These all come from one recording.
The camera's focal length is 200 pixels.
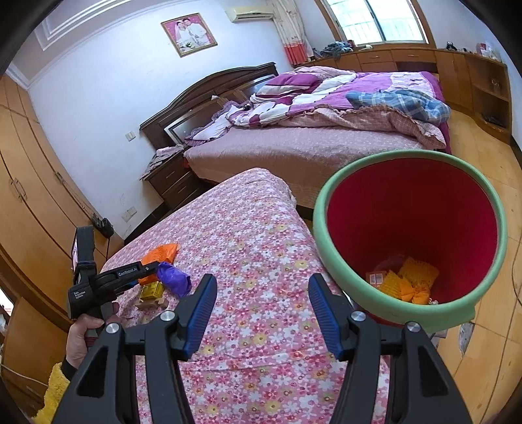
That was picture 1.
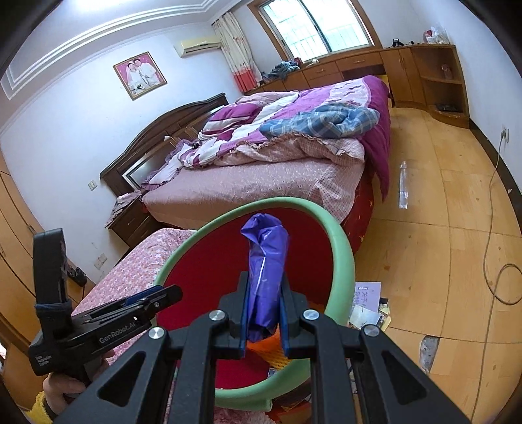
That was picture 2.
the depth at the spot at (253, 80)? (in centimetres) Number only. 269.1
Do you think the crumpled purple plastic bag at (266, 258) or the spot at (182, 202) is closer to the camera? crumpled purple plastic bag at (266, 258)
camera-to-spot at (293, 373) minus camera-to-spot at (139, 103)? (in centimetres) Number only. -165.9
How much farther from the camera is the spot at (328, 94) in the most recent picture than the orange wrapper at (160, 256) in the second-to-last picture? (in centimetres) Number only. 84.4
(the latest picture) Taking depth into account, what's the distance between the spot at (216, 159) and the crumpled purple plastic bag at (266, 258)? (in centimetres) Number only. 104.4
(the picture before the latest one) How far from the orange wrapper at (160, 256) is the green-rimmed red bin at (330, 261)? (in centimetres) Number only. 27.9
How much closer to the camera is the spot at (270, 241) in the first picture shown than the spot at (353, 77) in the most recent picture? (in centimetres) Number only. 158.0
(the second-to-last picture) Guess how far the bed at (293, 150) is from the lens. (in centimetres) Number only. 74.2
